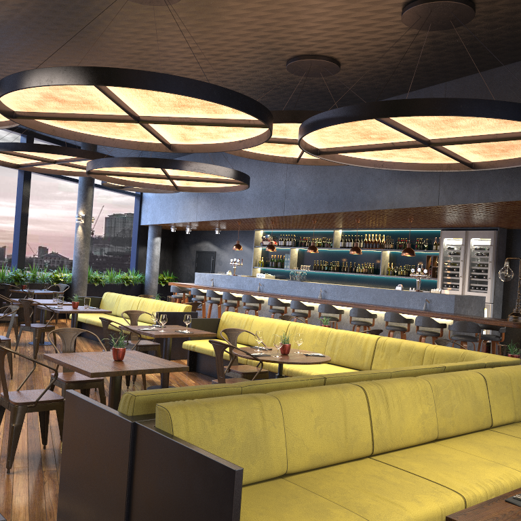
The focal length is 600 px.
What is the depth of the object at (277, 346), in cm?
592.7
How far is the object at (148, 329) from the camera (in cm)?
745.7
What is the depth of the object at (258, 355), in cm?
596.3
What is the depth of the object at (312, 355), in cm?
621.1
